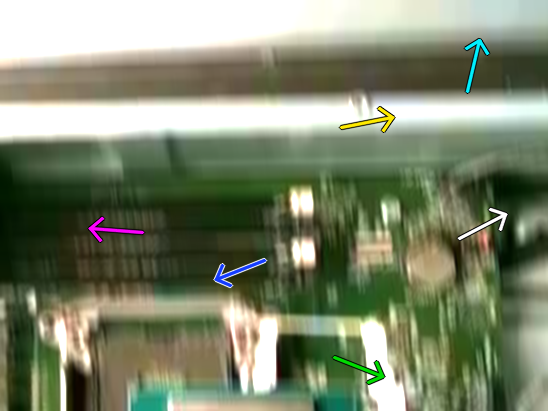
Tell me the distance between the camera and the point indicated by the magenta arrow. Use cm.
33.0 cm.

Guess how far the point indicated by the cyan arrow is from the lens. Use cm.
37.5 cm.

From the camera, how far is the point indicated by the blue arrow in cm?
33.2 cm.

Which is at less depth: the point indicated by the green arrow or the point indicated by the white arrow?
The point indicated by the green arrow.

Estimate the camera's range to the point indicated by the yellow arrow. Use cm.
19.3 cm.

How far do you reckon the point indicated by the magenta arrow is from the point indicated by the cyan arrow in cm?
19.9 cm.

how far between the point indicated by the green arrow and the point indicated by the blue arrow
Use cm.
8.3 cm.

